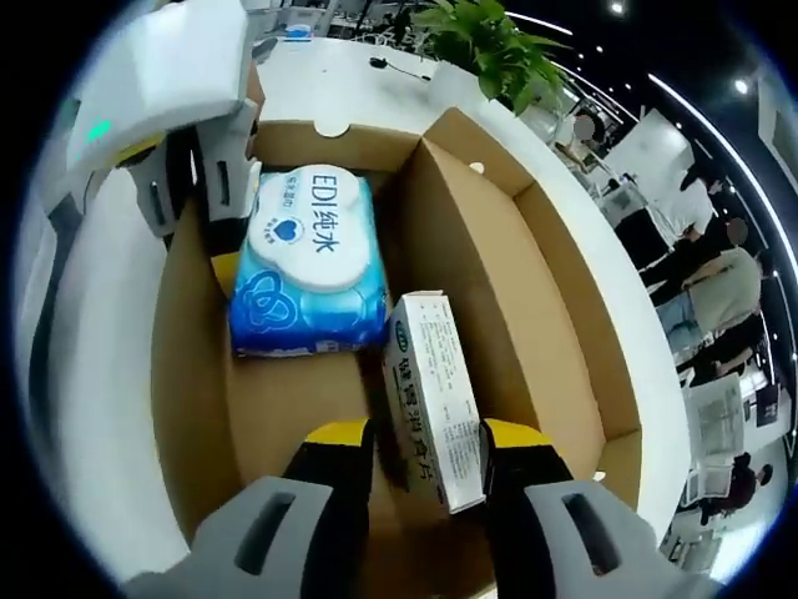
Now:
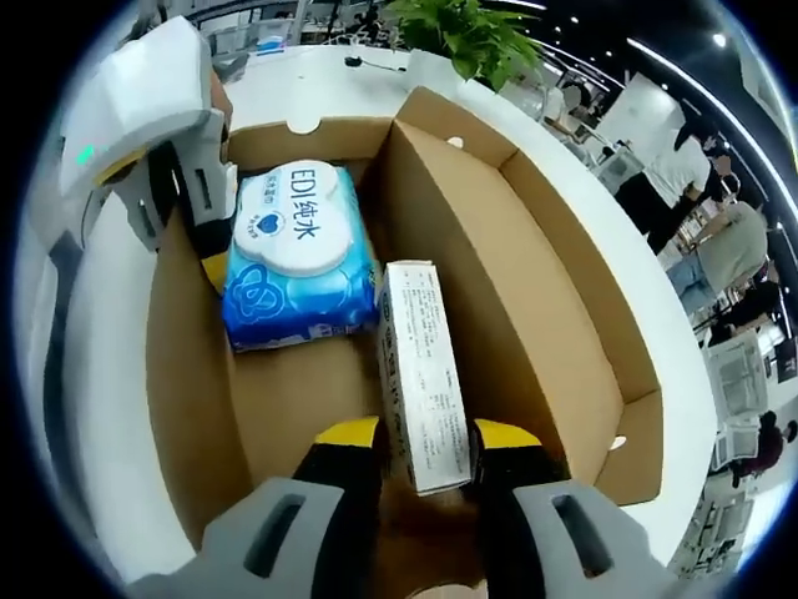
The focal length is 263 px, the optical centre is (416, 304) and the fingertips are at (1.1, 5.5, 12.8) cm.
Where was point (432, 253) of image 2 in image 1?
[443, 280]
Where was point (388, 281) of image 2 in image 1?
[404, 311]
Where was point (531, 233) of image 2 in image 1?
[539, 269]
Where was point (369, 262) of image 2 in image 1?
[383, 284]
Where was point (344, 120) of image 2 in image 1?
[373, 130]
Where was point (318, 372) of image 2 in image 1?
[321, 385]
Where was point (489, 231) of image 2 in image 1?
[504, 268]
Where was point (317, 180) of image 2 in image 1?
[338, 189]
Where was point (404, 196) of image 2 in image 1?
[422, 218]
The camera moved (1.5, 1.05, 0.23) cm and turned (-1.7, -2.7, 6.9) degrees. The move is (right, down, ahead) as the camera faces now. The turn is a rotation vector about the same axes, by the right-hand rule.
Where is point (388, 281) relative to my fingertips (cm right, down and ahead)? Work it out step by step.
Match in image 1: (404, 311)
Lens distortion: small
Without the rotation = (404, 311) rotated by (1.7, 2.7, -6.9) degrees = (417, 304)
Disparity in x = 417 − 388 = 29 px
Pixels from centre = 417 − 416 = 1 px
Depth = (focal length × move right − pixels from centre × move ahead) ÷ disparity = (263 × 1.5 − 1 × 0.23) ÷ 29 = (394.5 − 0.23) ÷ 29 = 394.27 ÷ 29 = 13.6 cm
Right of the camera = (x − centre x) × depth ÷ focal length = (388 − 416) × 13.6 ÷ 263 = -1.4 cm
Down from the camera = (y − centre y) × depth ÷ focal length = (281 − 304) × 13.6 ÷ 263 = -1.2 cm
Offset = (right, down, depth) − fingertips = (-1.4, -1.2, 13.6) − (1.1, 5.5, 12.8) = (-2.5, -6.7, 0.8) cm
Between the fingers? no
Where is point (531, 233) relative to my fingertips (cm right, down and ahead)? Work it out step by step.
Match in image 1: (539, 269)
Lens distortion: small
Without the rotation = (539, 269) rotated by (1.7, 2.7, -6.9) degrees = (549, 244)
Disparity in x = 549 − 531 = 18 px
Pixels from centre = 549 − 416 = 133 px
Depth = (focal length × move right − pixels from centre × move ahead) ÷ disparity = (263 × 1.5 − 133 × 0.23) ÷ 18 = (394.5 − 30.59) ÷ 18 = 363.91 ÷ 18 = 20.2 cm
Right of the camera ≈ 9.8 cm
Down from the camera ≈ -6.0 cm
Offset = (right, down, depth) − fingertips = (9.8, -6.0, 20.2) − (1.1, 5.5, 12.8) = (8.7, -11.5, 7.4) cm
Between the fingers? no
